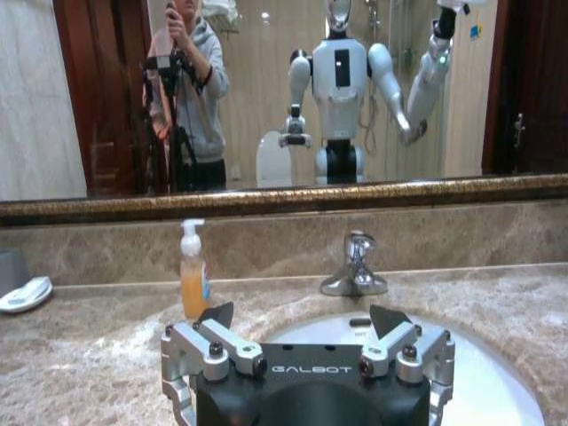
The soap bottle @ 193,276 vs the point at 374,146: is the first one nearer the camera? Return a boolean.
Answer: True
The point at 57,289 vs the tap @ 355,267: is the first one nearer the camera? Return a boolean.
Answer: False
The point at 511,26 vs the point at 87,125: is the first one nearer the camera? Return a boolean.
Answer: False
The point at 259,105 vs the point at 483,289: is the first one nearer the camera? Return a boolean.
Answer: False
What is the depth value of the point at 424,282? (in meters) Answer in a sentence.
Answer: The point at 424,282 lies at roughly 0.563 m from the camera.
